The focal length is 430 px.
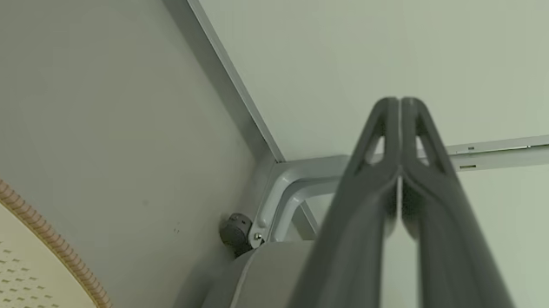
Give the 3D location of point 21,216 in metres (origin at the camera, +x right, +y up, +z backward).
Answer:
(-0.188, -0.045, -0.386)

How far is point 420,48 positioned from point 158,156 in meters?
0.442

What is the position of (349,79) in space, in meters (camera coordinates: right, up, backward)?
(0.129, 0.129, -0.738)

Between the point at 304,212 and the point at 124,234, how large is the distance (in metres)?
0.459

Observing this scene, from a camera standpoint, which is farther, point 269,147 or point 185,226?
point 269,147

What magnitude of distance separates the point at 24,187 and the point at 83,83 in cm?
14.5

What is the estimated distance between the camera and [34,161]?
1.807 ft

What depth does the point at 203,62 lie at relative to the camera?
2.718ft

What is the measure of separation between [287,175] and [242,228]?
0.473 feet

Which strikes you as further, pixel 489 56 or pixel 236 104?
pixel 236 104

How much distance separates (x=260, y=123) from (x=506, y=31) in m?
0.493

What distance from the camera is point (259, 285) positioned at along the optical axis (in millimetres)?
695

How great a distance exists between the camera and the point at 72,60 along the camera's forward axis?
59.6cm

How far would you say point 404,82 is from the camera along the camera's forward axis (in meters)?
0.713

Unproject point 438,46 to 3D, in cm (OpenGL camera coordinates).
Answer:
(26.0, 17.1, -64.3)

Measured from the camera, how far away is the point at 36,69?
55.4 cm

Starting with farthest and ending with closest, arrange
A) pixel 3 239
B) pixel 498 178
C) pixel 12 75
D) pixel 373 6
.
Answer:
pixel 498 178 > pixel 373 6 > pixel 12 75 > pixel 3 239

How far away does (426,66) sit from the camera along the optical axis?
67.7cm

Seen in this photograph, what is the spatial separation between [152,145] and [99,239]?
0.152 m

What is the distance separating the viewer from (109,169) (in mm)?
640

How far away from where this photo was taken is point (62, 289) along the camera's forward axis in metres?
0.438

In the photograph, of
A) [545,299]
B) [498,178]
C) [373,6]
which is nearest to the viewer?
[373,6]

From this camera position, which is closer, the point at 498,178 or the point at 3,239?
the point at 3,239
